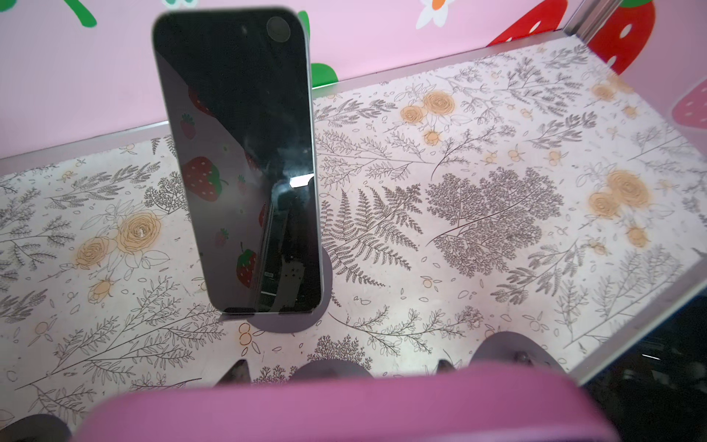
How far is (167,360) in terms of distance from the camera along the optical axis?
19.9 centimetres

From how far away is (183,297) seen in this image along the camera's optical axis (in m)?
0.218

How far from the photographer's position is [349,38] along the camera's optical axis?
1.012 feet

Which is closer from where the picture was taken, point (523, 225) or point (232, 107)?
point (232, 107)

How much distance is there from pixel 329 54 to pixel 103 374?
1.245ft

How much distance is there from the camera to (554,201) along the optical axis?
26.1cm

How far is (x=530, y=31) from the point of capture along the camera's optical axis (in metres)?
0.394

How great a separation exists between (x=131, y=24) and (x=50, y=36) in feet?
0.216

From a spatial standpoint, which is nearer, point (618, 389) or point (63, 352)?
point (618, 389)

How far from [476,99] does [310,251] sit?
1.003ft

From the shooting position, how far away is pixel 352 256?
0.768 feet

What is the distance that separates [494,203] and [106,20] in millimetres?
403

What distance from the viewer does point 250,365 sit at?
19.9 cm

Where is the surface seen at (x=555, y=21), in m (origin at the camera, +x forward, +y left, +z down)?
(0.394, -0.337, -0.311)

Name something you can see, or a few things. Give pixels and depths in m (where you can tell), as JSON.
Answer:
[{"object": "back wall", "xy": [96, 76], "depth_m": 0.255}, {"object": "dark-screened phone", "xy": [236, 160], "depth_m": 0.128}, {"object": "pink phone", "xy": [344, 405]}]

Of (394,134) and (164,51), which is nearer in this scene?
(164,51)

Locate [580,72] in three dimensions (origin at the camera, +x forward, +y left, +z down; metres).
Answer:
(0.339, -0.324, -0.203)

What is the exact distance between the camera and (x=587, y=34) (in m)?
0.400
